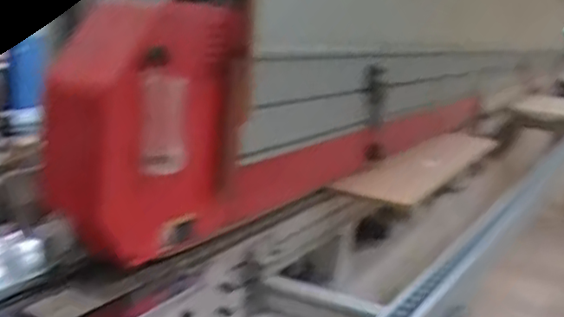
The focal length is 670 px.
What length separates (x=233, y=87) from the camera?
3.609 ft

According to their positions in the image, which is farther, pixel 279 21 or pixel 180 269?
pixel 279 21

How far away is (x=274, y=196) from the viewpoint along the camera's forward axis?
217.1cm

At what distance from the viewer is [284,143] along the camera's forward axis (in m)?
1.99

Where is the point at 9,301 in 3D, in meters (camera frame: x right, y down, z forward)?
(-0.366, 0.192, 0.899)

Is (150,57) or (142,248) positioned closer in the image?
(150,57)

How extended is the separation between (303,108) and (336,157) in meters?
0.21

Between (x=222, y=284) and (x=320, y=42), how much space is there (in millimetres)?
696

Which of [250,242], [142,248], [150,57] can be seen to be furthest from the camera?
[250,242]

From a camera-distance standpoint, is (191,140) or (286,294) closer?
(191,140)

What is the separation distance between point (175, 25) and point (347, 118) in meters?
0.82

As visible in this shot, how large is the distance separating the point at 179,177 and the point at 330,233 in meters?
0.70

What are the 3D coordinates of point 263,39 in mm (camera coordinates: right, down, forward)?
(-47, -307, 1715)

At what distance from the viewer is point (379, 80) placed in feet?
5.36

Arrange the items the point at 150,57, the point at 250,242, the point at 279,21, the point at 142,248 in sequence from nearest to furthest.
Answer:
the point at 150,57
the point at 142,248
the point at 250,242
the point at 279,21

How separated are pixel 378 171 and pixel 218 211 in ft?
3.07

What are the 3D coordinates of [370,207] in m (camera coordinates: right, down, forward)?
(0.223, 0.124, 1.684)

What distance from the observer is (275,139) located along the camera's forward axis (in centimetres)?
198.2

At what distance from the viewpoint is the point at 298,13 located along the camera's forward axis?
5.194ft

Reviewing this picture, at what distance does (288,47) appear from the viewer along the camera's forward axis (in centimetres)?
170.1

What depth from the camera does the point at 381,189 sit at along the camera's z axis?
207.6cm

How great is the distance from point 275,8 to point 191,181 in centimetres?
64.0

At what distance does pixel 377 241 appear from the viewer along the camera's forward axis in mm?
2076
